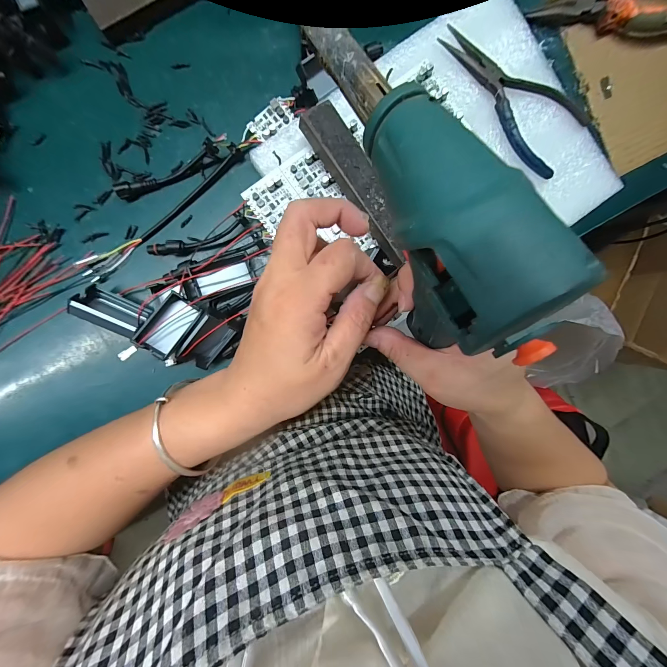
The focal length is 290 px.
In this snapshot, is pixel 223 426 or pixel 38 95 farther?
pixel 38 95

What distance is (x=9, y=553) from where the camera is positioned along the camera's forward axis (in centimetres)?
17.6

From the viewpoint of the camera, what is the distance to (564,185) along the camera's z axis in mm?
270

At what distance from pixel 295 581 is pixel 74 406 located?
259 millimetres

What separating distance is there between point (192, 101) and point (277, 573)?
0.354 meters

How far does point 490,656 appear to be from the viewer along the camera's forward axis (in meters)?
0.122

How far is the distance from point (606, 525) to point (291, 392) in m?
0.247

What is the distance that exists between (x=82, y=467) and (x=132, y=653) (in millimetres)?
104

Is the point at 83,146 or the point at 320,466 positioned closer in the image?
the point at 320,466

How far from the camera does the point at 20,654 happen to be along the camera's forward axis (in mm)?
144

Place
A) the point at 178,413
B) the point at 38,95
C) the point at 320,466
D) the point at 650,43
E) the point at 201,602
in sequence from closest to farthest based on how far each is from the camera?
the point at 201,602 < the point at 178,413 < the point at 320,466 < the point at 38,95 < the point at 650,43

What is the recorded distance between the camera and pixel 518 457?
0.246m

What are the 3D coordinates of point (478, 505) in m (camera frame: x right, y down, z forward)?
(0.095, 0.112, 0.186)

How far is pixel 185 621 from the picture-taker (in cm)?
13.1

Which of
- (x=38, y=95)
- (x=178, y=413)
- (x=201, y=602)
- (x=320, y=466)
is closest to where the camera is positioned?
(x=201, y=602)

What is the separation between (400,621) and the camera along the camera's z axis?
12.6 cm

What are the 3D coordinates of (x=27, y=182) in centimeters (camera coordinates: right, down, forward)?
(-26.0, -12.9, 24.3)

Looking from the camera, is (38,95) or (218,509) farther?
(38,95)

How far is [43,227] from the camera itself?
0.246 metres

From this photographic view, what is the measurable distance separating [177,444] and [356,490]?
113 millimetres

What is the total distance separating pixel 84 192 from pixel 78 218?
0.023m

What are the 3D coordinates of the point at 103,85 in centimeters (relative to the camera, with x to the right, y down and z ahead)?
(-19.4, -21.0, 24.1)

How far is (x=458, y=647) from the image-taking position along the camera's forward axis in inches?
4.92
